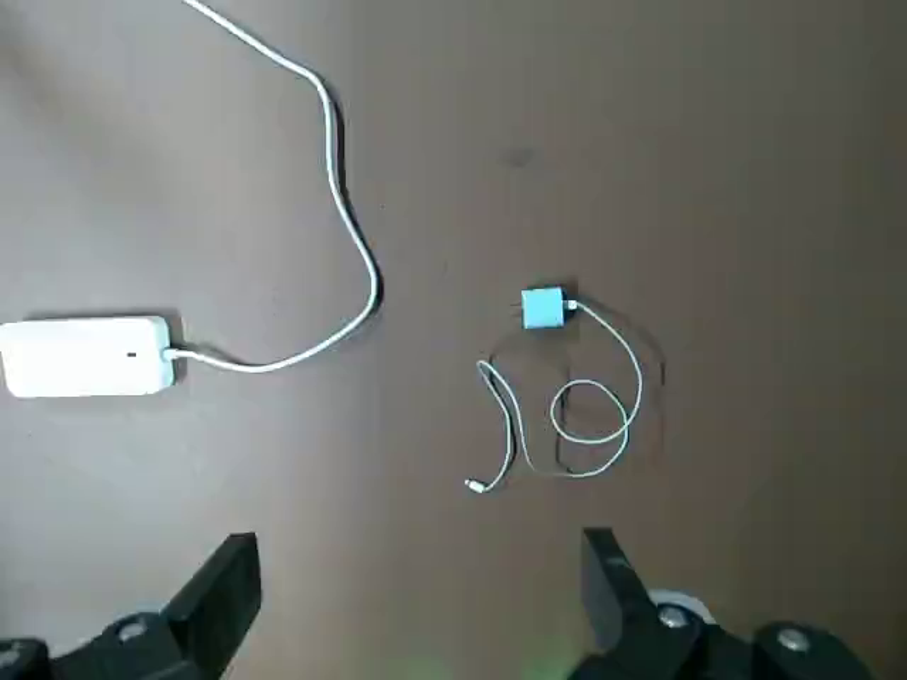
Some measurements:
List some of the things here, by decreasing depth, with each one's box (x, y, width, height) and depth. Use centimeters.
- white charging cable: [465, 289, 178, 205]; 64.1 cm
- white usb charger: [0, 0, 378, 397]; 61.8 cm
- white power strip: [0, 316, 174, 82]; 61.5 cm

